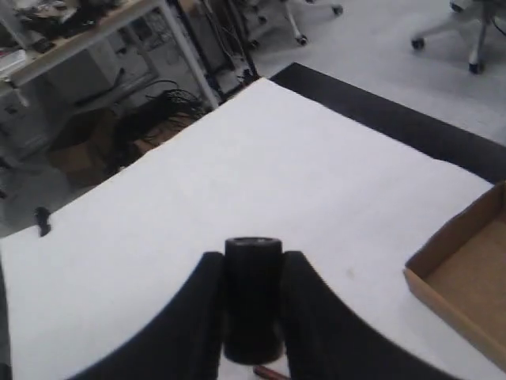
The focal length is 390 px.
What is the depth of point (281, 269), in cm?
11.1
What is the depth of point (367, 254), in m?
0.478
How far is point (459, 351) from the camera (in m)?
0.369
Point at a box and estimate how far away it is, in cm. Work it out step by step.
Location: (81, 148)
Endpoints: (55, 140), (111, 150)
Size in pixels = √((111 − 55)² + (150 − 140)²) = 57 px
Real size ≈ 30.4 cm
Distance from the camera = focal length × real size / size in pixels = 390 × 30.4 / 57 = 208.0 cm
